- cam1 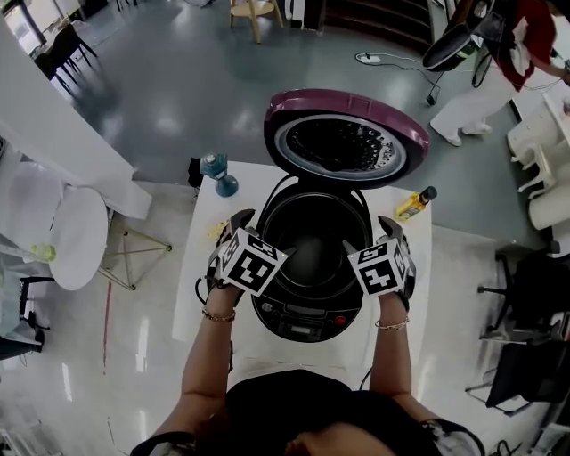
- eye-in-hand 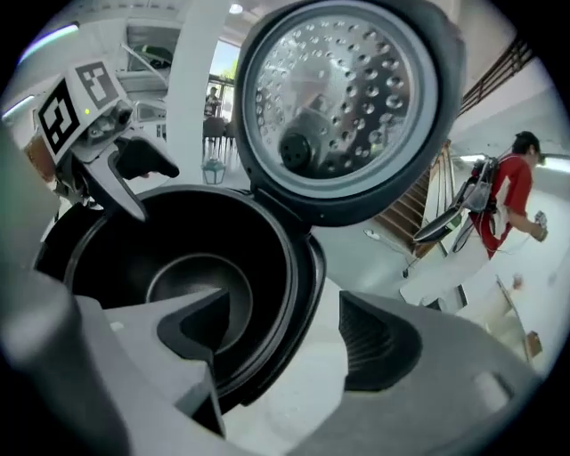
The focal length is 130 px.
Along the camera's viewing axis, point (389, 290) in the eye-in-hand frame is 38.4 inches out.
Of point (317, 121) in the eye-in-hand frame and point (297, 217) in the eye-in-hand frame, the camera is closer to point (317, 121) in the eye-in-hand frame.
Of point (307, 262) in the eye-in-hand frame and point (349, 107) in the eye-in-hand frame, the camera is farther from point (307, 262) in the eye-in-hand frame.
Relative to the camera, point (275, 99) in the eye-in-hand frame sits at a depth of 5.3 inches.
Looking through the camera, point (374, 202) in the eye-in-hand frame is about 4.0 inches away.
